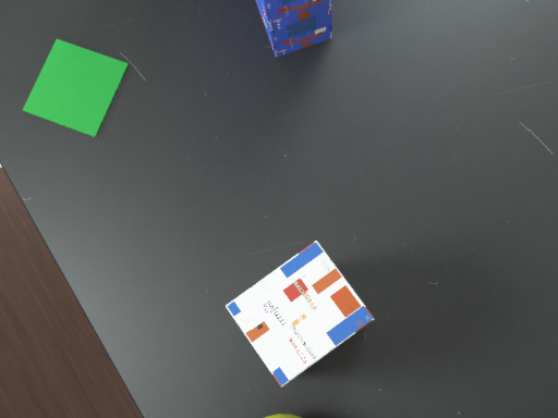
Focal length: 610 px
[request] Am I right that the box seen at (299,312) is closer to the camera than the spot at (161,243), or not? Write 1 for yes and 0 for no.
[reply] 1
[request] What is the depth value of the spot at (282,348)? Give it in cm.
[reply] 39.8 cm.
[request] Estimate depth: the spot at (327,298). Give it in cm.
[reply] 40.2 cm.
